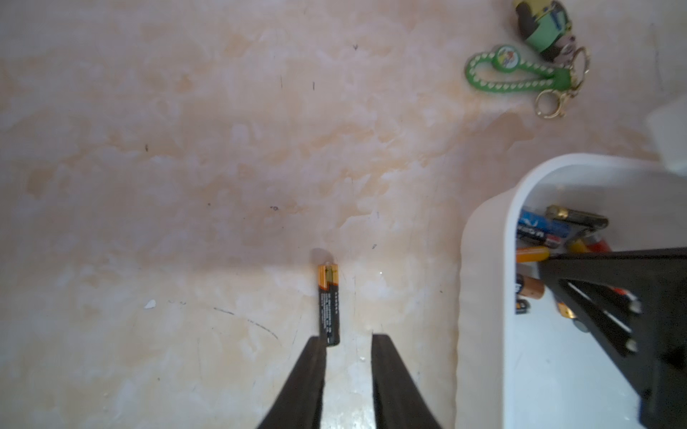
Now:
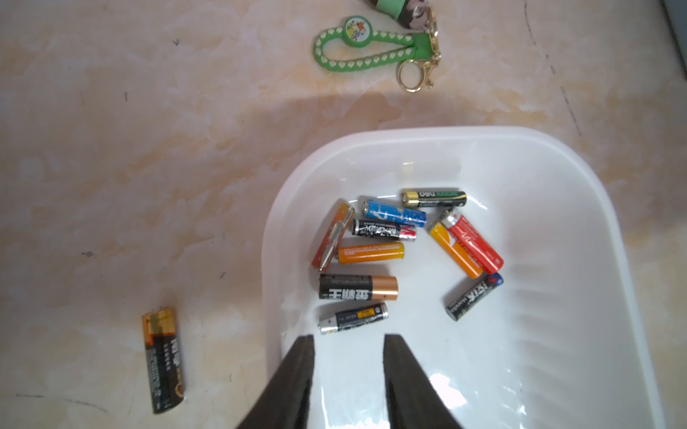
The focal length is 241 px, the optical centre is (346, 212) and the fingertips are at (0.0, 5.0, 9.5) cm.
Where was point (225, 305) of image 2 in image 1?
[374, 272]
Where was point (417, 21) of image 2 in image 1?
[562, 57]
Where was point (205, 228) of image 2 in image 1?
[364, 205]
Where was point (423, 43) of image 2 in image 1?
[563, 77]
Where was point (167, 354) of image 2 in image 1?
[336, 300]
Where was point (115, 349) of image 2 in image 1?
[287, 288]
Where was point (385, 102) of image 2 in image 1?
[520, 124]
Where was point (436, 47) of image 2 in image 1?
[580, 83]
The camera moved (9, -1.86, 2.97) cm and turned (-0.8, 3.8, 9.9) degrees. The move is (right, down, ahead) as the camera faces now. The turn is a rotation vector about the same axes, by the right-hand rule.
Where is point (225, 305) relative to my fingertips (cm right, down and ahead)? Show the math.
Match in image 1: (374, 272)
Lens distortion: small
With the camera's turn undone = (374, 272) rotated by (0.8, -3.8, -9.9) degrees = (367, 264)
Disparity in x = 367 - 225 = 142 px
Pixels from centre = 367 - 346 = 21 px
Depth = (focal length × move right - pixels from centre × move ahead) / disparity = (241 × 9 - 21 × 2.97) / 142 = (2169 - 62.37) / 142 = 2106.63 / 142 = 14.8 cm
Right of the camera ≈ -7.4 cm
Down from the camera ≈ 5.4 cm
Offset = (right, down, depth) - fingertips = (-7.4, 5.4, 14.8) - (0.0, 5.0, 9.5) = (-7.4, 0.4, 5.3) cm
Would closing now pinch that exact spot? no
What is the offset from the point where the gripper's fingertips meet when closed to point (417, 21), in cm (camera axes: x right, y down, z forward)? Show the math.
Match in image 1: (562, 57)
Lens distortion: small
With the camera's turn undone = (562, 57) rotated by (0.8, -3.8, -9.9) degrees = (509, 28)
Disparity in x = 509 - 417 = 92 px
Pixels from centre = 509 - 346 = 163 px
Depth = (focal length × move right - pixels from centre × move ahead) / disparity = (241 × 9 - 163 × 2.97) / 92 = (2169 - 484.11) / 92 = 1684.89 / 92 = 18.3 cm
Right of the camera ≈ 5.5 cm
Down from the camera ≈ -13.6 cm
Offset = (right, down, depth) - fingertips = (5.5, -13.6, 18.3) - (0.0, 5.0, 9.5) = (5.5, -18.6, 8.8) cm
Would closing now pinch that exact spot? no
